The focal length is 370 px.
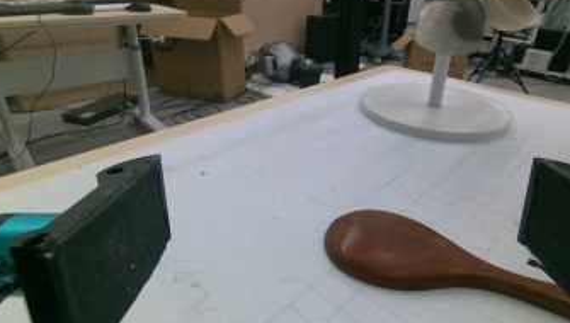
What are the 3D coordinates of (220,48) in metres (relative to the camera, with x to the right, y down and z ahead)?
(-0.380, -0.672, 2.196)

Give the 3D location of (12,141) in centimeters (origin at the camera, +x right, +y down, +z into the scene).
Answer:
(-114.5, -8.3, 161.3)

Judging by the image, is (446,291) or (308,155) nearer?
(446,291)

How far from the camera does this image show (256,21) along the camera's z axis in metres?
2.987

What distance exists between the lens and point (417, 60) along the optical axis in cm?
263.4

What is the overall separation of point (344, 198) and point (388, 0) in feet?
12.450

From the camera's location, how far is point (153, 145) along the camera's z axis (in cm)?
42.1

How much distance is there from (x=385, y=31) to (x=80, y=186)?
3.810 metres

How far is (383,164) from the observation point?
38.1cm

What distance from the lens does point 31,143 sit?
1.850 metres

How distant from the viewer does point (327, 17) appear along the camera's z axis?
125.00 inches

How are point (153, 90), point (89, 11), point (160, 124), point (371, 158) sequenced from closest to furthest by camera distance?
point (371, 158) < point (89, 11) < point (160, 124) < point (153, 90)

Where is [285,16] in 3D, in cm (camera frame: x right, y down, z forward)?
(0.3, -127.3, 319.7)

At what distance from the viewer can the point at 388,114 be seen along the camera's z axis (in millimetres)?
478

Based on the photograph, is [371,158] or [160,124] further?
[160,124]

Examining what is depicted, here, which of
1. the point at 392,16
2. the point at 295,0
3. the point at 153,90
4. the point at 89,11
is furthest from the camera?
the point at 392,16

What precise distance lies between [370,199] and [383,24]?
3.769 m

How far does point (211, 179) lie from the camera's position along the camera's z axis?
0.356m

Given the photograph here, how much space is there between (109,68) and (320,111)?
1651 millimetres

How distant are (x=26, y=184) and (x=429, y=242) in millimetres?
349

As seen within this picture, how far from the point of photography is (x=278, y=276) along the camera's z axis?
24.7 cm

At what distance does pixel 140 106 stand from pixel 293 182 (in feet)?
5.903

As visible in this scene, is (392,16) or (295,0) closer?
(295,0)
